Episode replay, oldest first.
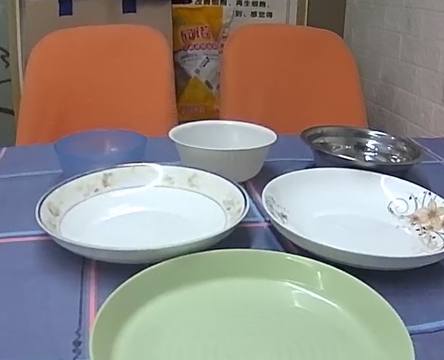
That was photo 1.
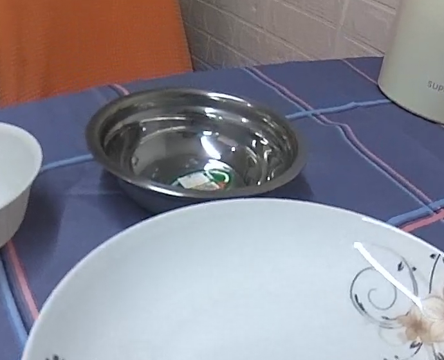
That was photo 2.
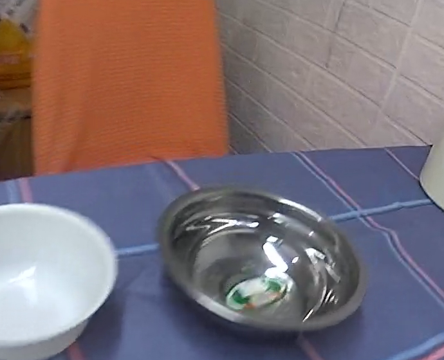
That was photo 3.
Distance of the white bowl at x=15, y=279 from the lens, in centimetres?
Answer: Close to 28.8 cm.
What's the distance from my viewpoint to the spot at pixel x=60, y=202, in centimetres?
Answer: Maybe 38.0 cm.
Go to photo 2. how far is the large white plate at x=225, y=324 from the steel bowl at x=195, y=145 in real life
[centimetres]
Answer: It comes to 19.5 cm.
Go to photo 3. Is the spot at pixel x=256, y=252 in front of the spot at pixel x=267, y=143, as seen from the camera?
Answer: Yes
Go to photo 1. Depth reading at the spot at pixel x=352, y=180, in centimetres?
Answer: It's roughly 46.8 cm from the lens.
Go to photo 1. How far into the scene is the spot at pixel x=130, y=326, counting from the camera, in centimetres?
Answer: 27.8 cm or so.
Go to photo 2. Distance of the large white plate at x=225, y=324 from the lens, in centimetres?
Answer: Approximately 16.9 cm.
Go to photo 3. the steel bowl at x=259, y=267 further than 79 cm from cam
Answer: No
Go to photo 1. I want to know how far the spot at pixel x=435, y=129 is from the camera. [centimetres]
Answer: Approximately 108.0 cm.
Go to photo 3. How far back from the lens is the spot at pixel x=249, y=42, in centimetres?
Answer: 108.4 cm.
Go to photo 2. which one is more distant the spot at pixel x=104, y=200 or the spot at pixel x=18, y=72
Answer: Probably the spot at pixel x=18, y=72.
